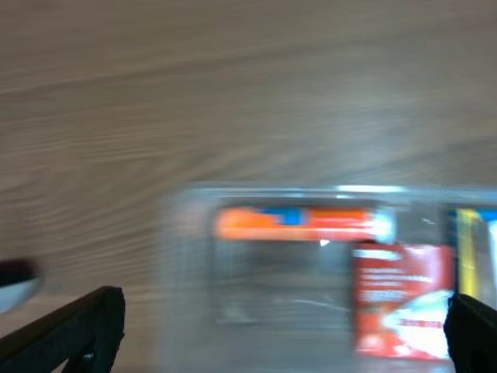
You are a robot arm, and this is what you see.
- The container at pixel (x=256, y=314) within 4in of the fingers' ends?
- No.
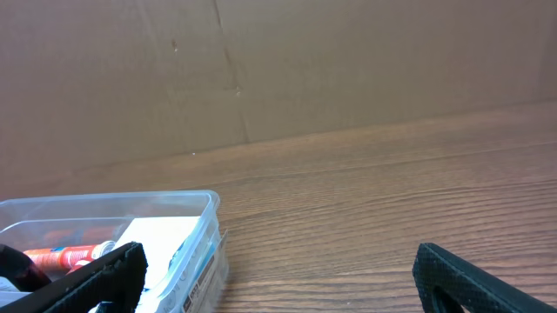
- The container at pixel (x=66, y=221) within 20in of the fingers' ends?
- Yes.
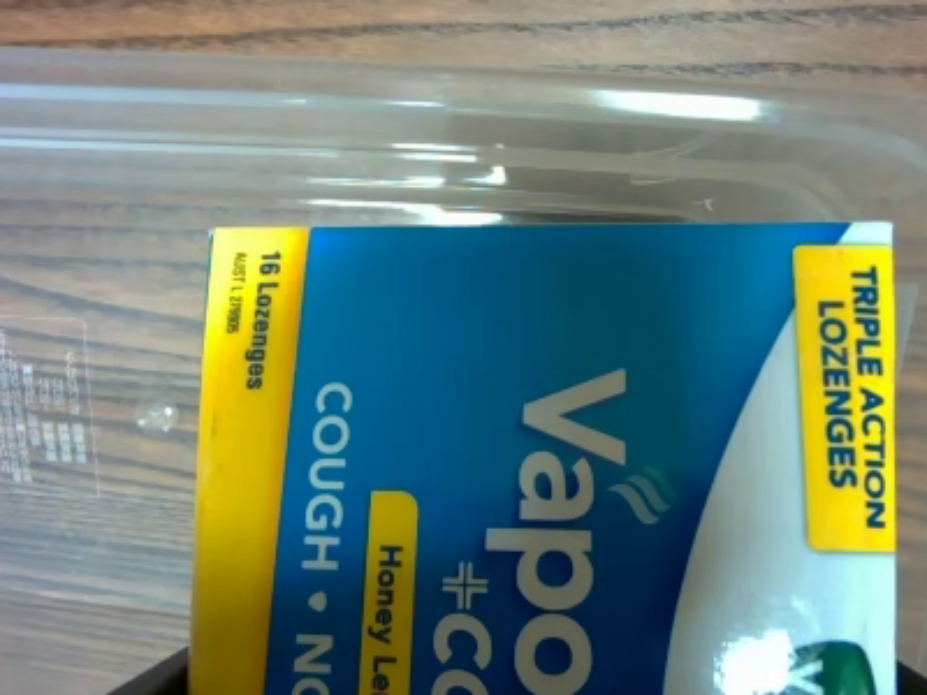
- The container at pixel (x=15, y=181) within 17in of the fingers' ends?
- Yes.
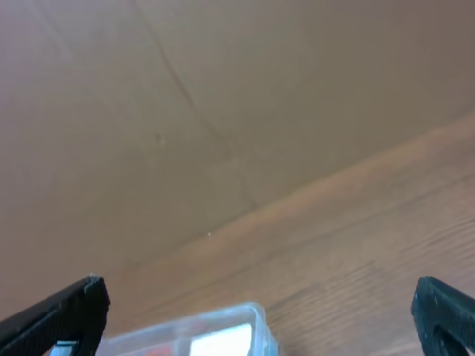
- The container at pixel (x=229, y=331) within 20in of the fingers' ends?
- Yes.
